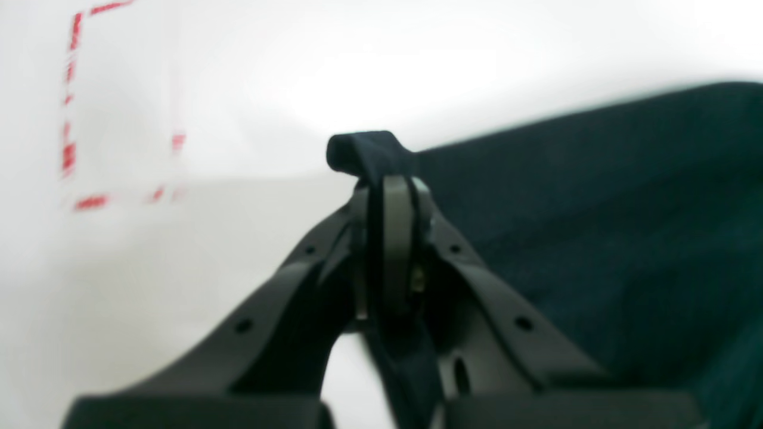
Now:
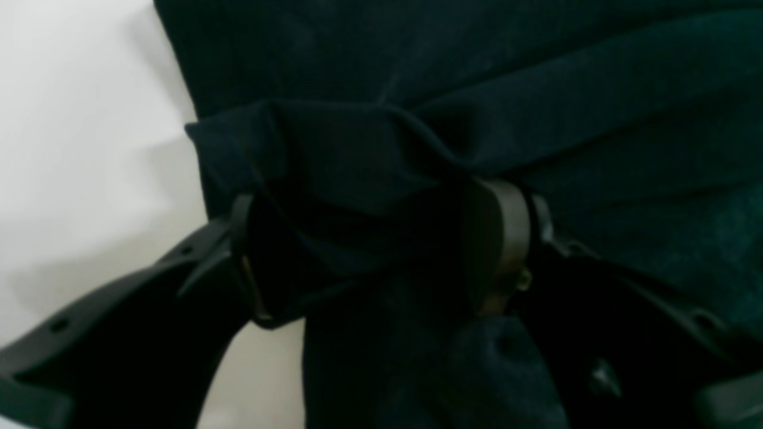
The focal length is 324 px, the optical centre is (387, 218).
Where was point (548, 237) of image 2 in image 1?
on the gripper
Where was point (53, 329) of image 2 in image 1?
on the gripper
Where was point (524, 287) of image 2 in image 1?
on the gripper
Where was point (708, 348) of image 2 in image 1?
on the gripper
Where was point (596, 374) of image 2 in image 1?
on the gripper
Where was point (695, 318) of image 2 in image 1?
on the gripper
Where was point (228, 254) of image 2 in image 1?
on the gripper
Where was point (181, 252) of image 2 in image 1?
on the gripper
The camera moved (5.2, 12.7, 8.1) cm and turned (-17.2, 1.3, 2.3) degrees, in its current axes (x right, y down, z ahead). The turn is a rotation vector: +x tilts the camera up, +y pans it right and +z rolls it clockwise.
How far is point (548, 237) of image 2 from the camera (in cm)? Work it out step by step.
Same point in image 1: it moves with the camera, so can't triangulate
Estimated depth ≈ 7.8 cm
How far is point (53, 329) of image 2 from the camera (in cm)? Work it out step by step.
Same point in image 1: it moves with the camera, so can't triangulate
Estimated depth ≈ 5.4 cm
